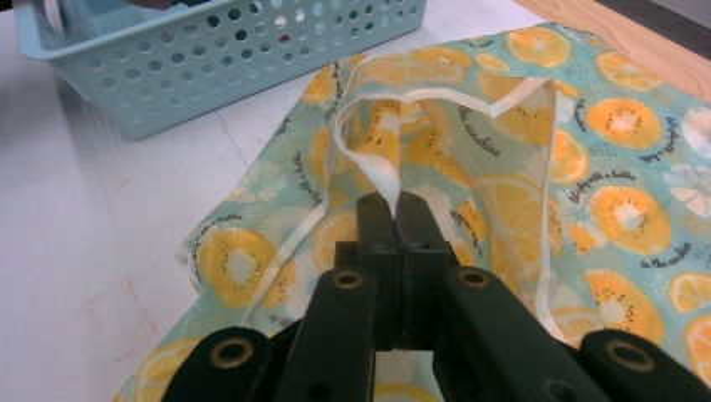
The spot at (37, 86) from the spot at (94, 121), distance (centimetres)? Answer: ~7.8 cm
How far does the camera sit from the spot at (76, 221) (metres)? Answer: The camera is 0.238 m from the spot at (76, 221).
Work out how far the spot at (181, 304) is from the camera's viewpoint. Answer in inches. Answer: It's roughly 8.1 in from the lens.
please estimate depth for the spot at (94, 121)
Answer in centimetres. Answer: 28.7 cm.
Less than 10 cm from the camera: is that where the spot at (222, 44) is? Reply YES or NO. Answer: NO.
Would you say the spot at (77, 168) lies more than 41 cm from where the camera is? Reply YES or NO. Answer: NO.
